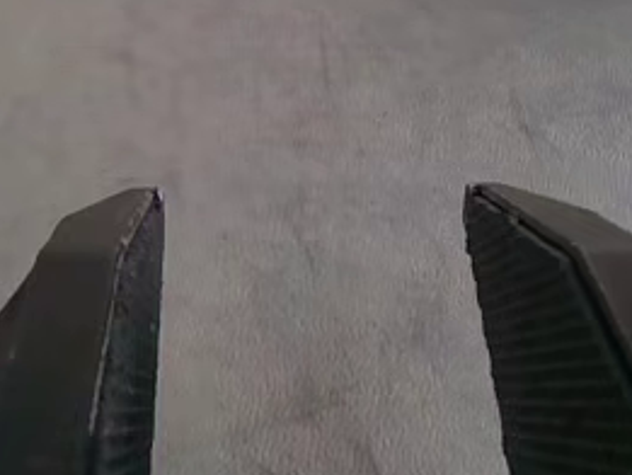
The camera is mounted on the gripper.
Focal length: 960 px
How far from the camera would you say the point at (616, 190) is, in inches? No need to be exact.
approximately 6 inches
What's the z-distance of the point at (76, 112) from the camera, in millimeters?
approximately 148 millimeters
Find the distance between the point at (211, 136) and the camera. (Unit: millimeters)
approximately 147 millimeters
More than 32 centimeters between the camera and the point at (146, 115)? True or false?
false
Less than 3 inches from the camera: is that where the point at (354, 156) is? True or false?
false
